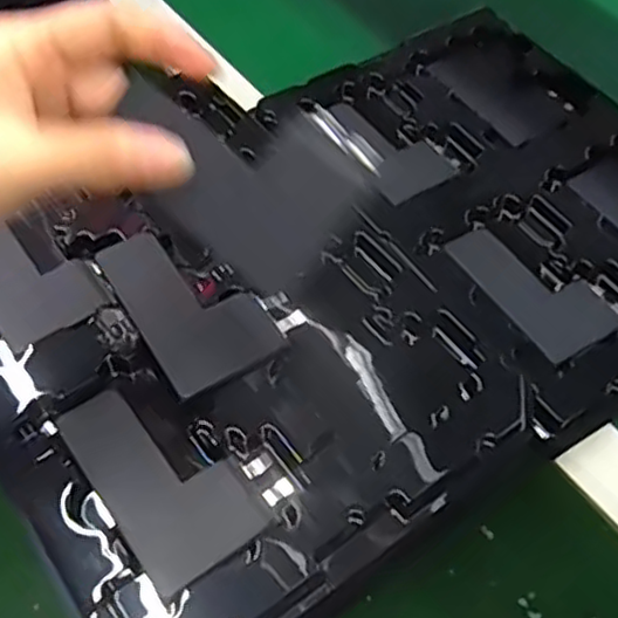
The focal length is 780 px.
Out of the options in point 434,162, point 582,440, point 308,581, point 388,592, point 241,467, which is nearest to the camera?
point 308,581

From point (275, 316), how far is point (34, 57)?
161mm

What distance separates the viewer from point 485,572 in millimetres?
380

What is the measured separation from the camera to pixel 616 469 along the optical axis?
0.41 meters

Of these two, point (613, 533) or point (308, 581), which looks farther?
point (613, 533)

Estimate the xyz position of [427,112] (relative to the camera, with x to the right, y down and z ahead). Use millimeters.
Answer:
(79, -132, 525)

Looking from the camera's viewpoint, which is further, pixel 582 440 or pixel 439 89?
pixel 439 89

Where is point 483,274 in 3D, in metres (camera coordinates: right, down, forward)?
(0.100, -0.020, 0.454)

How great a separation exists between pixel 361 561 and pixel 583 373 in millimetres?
166

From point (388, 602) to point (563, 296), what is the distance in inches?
7.79

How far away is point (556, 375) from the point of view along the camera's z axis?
0.41m

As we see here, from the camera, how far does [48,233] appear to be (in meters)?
0.39

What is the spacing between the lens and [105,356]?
0.36 m

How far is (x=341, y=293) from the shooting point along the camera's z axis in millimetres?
396

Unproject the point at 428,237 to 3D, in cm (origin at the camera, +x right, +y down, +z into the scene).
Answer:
(7.0, -4.2, 46.1)

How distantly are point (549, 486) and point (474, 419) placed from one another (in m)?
0.09

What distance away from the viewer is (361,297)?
1.283 feet

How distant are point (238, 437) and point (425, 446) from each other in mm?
80

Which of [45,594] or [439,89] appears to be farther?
[439,89]

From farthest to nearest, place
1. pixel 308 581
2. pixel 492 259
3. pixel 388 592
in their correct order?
pixel 492 259 → pixel 388 592 → pixel 308 581

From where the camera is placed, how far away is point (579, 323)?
0.44m

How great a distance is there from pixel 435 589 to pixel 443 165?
26.3cm

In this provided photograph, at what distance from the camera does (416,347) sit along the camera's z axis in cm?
38.1
